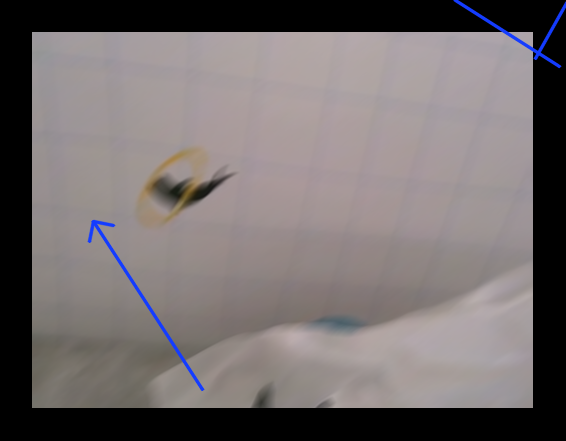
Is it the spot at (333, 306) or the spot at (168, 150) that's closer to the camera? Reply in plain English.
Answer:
Measured from the camera, the closer of the spot at (333, 306) and the spot at (168, 150) is the spot at (168, 150).
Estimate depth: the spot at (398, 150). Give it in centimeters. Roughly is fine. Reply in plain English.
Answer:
From the lens, the spot at (398, 150) is about 57 cm away.
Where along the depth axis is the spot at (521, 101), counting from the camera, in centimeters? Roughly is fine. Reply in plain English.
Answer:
Along the camera's viewing axis, the spot at (521, 101) is 55 cm out.
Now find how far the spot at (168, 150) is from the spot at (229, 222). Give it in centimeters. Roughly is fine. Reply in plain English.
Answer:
From the spot at (229, 222) to the spot at (168, 150) it is 12 cm.
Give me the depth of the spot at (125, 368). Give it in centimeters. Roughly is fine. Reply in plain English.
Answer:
The spot at (125, 368) sits 62 cm from the camera.
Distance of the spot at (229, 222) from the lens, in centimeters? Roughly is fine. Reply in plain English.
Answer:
The distance from the camera to the spot at (229, 222) comes out to 60 cm.
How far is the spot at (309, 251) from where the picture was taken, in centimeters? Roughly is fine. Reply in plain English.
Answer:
The camera sees the spot at (309, 251) at a depth of 63 cm.
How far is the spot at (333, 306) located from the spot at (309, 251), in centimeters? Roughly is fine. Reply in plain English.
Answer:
Measured point to point, the spot at (333, 306) and the spot at (309, 251) are 10 cm apart.
